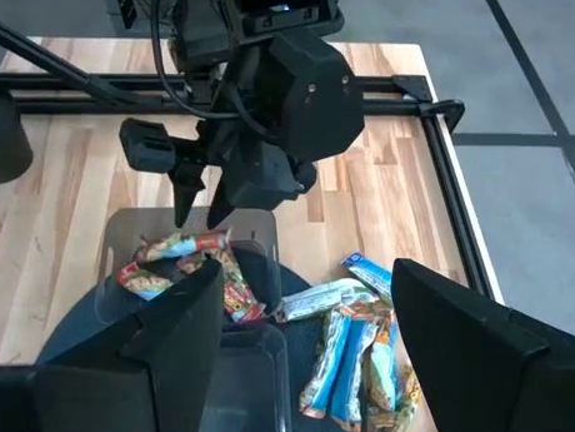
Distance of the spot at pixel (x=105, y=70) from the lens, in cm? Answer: 69.0 cm
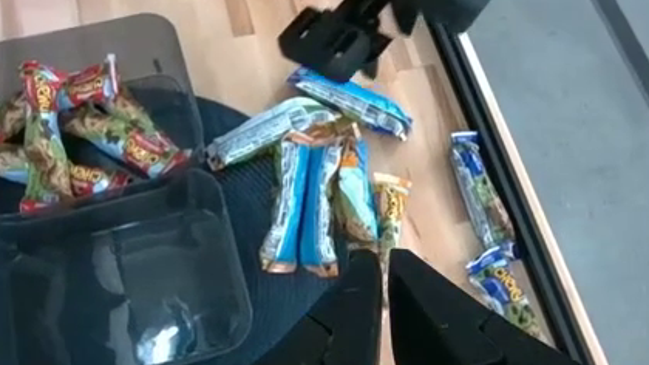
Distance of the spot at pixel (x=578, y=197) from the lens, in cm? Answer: 142.9 cm
